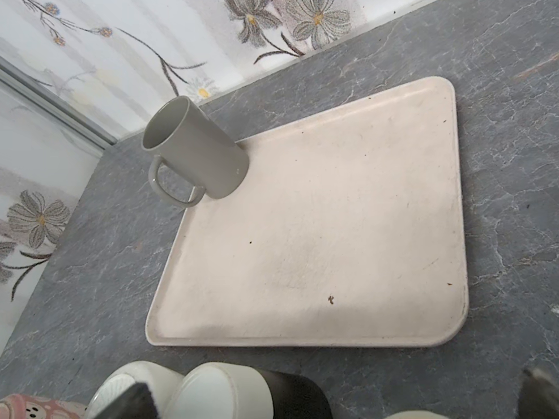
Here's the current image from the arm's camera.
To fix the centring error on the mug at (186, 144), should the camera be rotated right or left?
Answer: Left.
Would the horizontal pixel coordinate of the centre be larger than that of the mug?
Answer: Yes.
